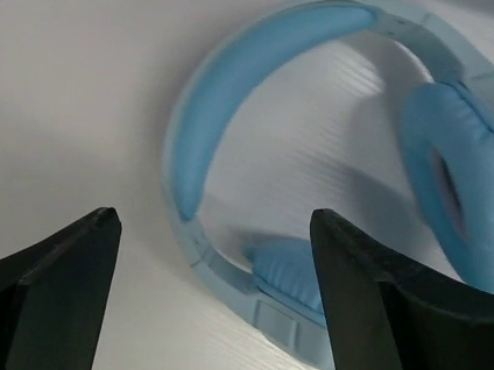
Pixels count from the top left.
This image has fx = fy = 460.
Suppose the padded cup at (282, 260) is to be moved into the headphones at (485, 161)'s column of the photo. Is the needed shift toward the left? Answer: no
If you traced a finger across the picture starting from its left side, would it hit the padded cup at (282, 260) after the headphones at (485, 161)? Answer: no
